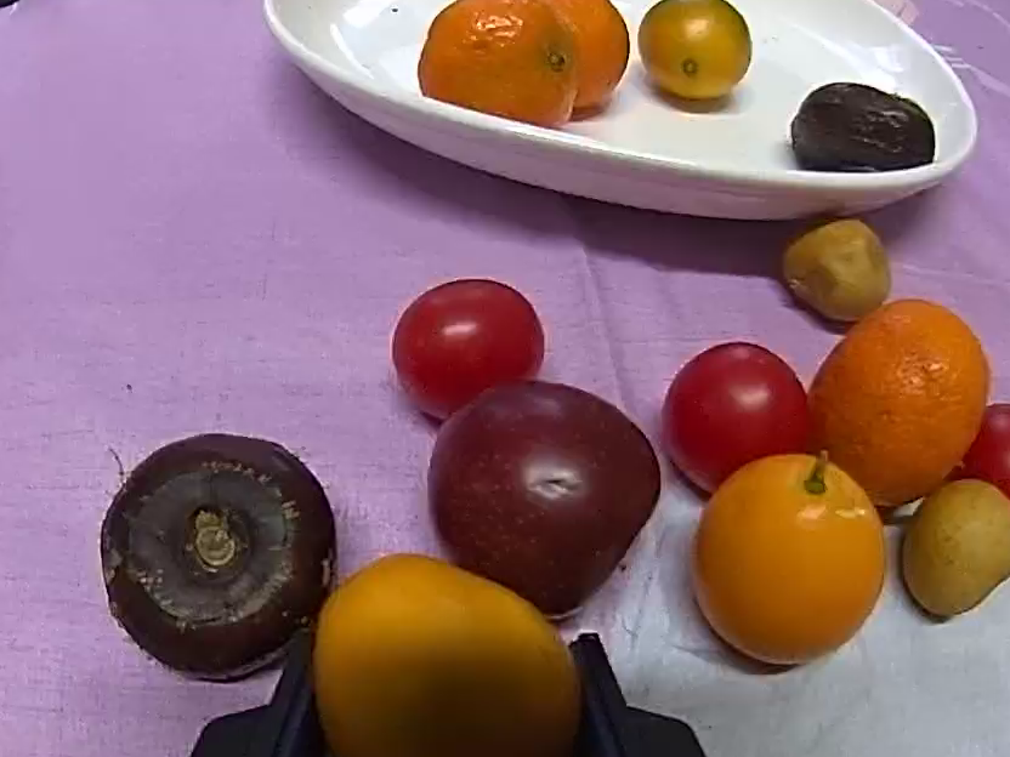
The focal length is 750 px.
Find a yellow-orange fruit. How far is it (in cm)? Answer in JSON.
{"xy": [443, 690], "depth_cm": 9.4}
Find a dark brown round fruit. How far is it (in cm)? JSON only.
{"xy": [219, 553], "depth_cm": 11.9}
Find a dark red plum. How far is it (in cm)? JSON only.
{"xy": [542, 494], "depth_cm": 11.2}
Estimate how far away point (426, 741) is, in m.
0.09
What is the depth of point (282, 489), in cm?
12.3
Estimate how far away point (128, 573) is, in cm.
11.7
